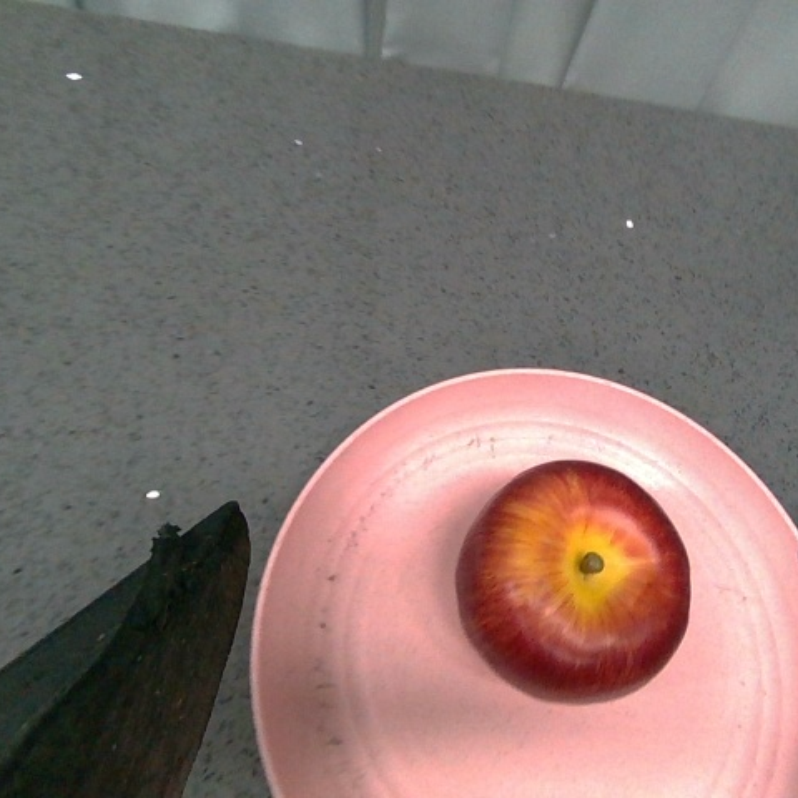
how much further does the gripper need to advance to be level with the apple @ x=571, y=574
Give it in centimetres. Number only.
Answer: 7.5
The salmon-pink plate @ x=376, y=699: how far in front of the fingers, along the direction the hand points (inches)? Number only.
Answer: 3.1
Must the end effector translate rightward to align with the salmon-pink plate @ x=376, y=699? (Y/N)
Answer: N
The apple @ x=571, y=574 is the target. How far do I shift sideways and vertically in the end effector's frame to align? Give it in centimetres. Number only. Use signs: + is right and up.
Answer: (2.5, -8.2)
